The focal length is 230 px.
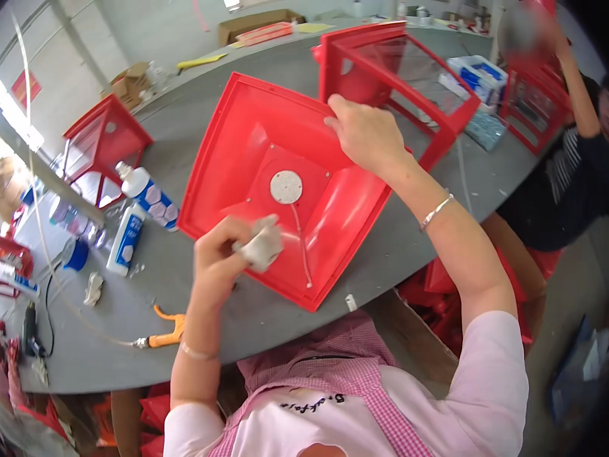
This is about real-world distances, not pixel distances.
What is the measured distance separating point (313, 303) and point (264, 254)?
0.513ft

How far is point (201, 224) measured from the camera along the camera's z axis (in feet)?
1.375

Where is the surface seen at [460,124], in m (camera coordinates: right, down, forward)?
(0.269, -0.173, 0.302)

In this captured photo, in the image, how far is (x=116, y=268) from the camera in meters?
0.427

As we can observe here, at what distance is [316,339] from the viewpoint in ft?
1.828

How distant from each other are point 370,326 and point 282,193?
0.370 meters

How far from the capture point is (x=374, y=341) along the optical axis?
0.474m

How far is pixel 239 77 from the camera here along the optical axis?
303 millimetres

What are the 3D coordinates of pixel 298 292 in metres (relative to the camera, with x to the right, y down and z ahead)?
(-0.010, 0.108, 0.380)

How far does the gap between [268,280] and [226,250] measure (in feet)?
0.367

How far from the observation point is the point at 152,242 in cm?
49.0

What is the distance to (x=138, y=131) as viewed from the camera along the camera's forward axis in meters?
0.653

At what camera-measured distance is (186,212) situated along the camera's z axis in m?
0.384

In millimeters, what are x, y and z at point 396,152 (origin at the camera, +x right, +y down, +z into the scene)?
(109, -87, 247)

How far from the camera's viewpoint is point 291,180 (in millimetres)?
389
